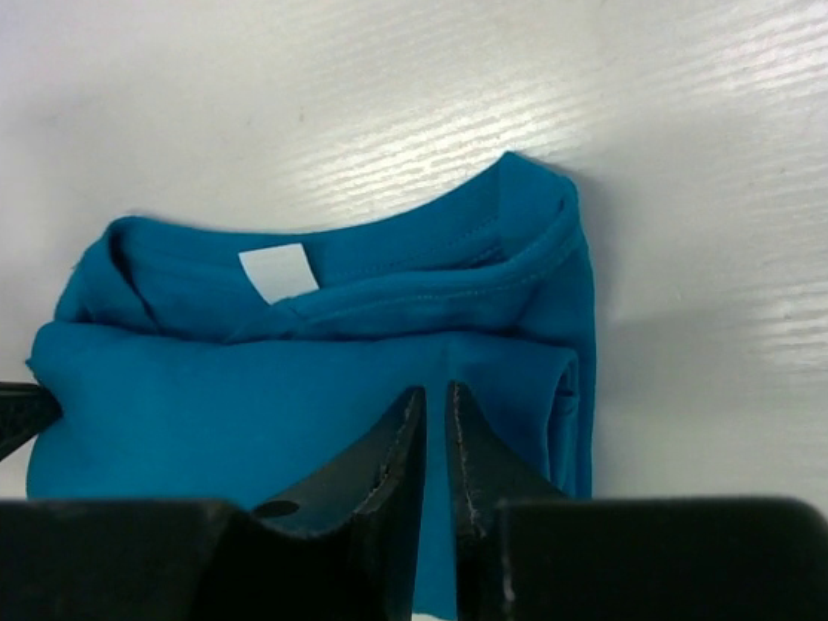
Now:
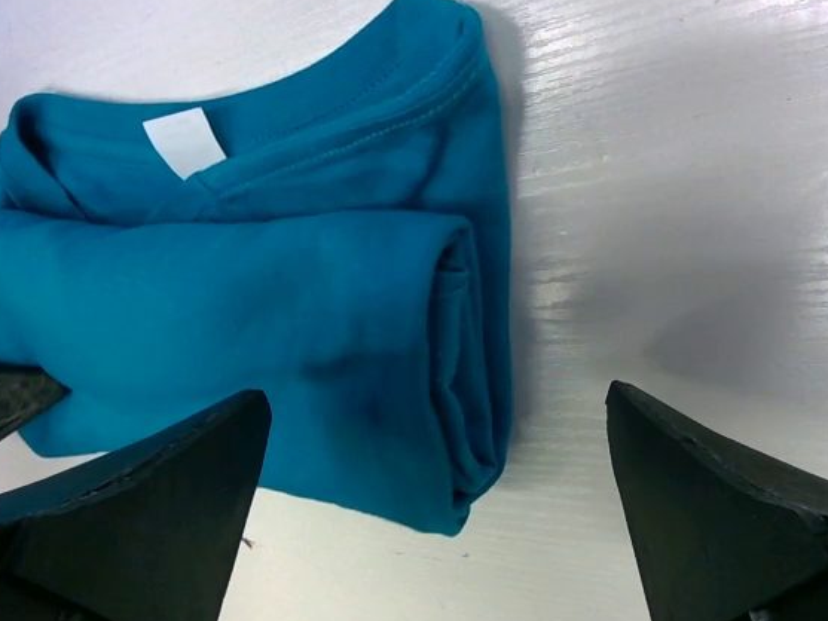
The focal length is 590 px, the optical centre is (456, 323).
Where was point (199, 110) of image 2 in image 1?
[299, 246]
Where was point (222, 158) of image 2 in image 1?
[314, 288]
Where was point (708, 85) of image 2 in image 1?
[774, 249]
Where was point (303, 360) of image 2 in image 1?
hidden
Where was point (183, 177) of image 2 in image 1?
[270, 302]
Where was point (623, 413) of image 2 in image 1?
on the gripper
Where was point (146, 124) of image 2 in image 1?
[242, 254]
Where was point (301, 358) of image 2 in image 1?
hidden
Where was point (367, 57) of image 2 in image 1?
[464, 208]
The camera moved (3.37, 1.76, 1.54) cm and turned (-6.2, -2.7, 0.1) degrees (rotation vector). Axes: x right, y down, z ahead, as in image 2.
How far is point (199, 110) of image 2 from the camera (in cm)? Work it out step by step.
Same point in image 1: (299, 246)
Lens distortion: small
Without the rotation = (299, 246) rotated by (6.2, 2.7, -0.1) degrees = (325, 181)
Parallax in x = 325 - 199 = 126 px
Pixels from centre = 325 - 456 = -131 px
Depth = (focal length * move right - pixels from centre * move ahead) / parallax = (590 * 3.37 - (-131) * 1.54) / 126 = (1988.3 - (-201.74)) / 126 = 2190.04 / 126 = 17.4 cm
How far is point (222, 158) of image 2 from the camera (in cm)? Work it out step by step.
Same point in image 1: (314, 288)
Lens distortion: small
Without the rotation = (314, 288) rotated by (6.2, 2.7, -0.1) degrees = (341, 224)
Parallax in x = 341 - 222 = 119 px
Pixels from centre = 341 - 456 = -115 px
Depth = (focal length * move right - pixels from centre * move ahead) / parallax = (590 * 3.37 - (-115) * 1.54) / 119 = (1988.3 - (-177.1)) / 119 = 2165.4 / 119 = 18.2 cm
